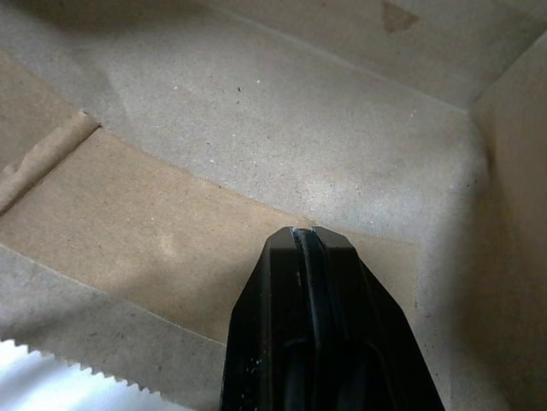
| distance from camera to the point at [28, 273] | 8.2 cm |
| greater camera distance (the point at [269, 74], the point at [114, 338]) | The point at [269, 74] |
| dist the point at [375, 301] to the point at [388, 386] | 1.7 cm |
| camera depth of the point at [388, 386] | 5.3 cm |
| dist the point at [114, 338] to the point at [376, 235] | 8.7 cm |
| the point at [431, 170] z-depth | 13.4 cm |
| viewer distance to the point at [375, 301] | 6.6 cm |
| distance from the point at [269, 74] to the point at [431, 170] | 7.7 cm |
